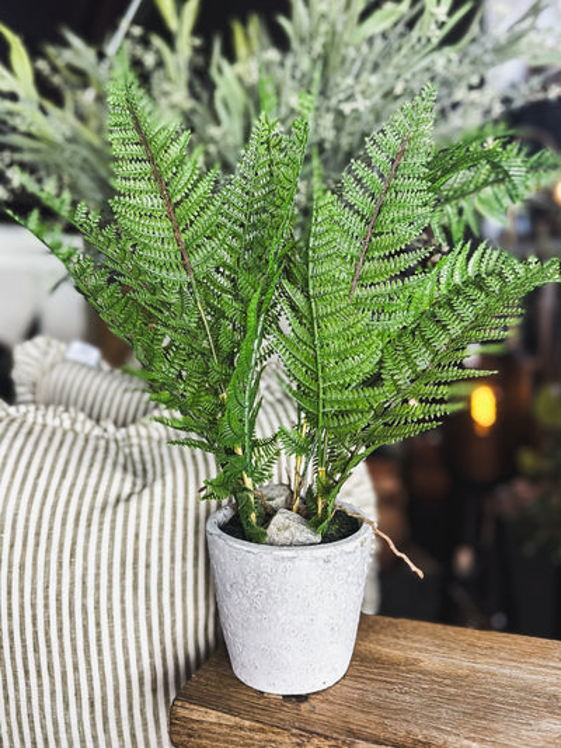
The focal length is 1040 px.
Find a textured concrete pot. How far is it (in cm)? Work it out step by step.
Position in the image: (288, 606)
Edges: (232, 507), (330, 685)
Apparent span = √((330 - 232)² + (685 - 507)²) = 203 px
Actual span ≈ 14.6 cm
Distance = focal length · actual span / apparent span = 1040 · 14.6 / 203 = 74.8 cm
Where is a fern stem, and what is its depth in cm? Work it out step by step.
Position in the image: (171, 221)
Edges: (129, 103), (216, 364)
Apparent span = √((216 - 129)² + (364 - 103)²) = 275 px
Actual span ≈ 18.7 cm
Distance = focal length · actual span / apparent span = 1040 · 18.7 / 275 = 70.7 cm
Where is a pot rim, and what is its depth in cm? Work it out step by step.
Position in the image: (267, 548)
Edges: (206, 531), (372, 533)
Apparent span = √((372 - 206)² + (533 - 531)²) = 166 px
Actual span ≈ 12.6 cm
Distance = focal length · actual span / apparent span = 1040 · 12.6 / 166 = 78.9 cm
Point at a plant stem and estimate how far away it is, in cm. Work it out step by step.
Position in the image: (375, 215)
Edges: (349, 299), (407, 134)
Apparent span = √((407 - 349)² + (299 - 134)²) = 175 px
Actual span ≈ 12.3 cm
Distance = focal length · actual span / apparent span = 1040 · 12.3 / 175 = 73.1 cm
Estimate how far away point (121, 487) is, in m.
0.839
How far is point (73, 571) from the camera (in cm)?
81.2
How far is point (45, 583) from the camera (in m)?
0.811
